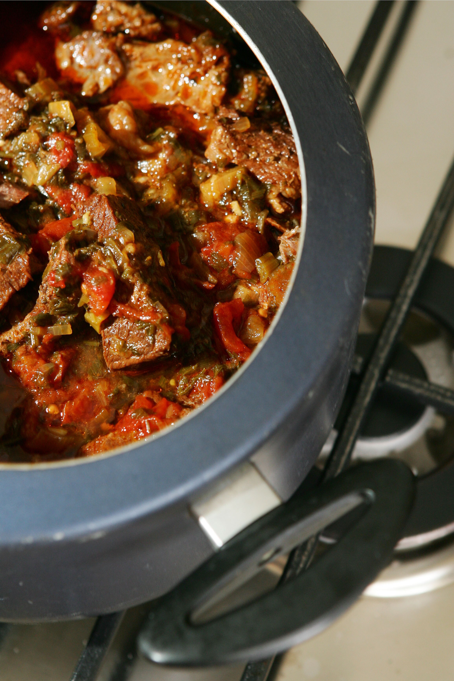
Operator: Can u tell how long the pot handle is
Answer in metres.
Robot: 0.09 m
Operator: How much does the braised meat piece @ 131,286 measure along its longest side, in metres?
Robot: 0.06 m
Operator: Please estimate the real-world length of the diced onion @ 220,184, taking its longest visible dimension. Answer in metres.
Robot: 0.02 m
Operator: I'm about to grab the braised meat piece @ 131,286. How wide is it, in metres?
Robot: 0.03 m
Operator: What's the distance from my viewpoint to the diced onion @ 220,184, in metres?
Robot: 0.38 m
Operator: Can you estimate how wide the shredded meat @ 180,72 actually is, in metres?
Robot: 0.03 m
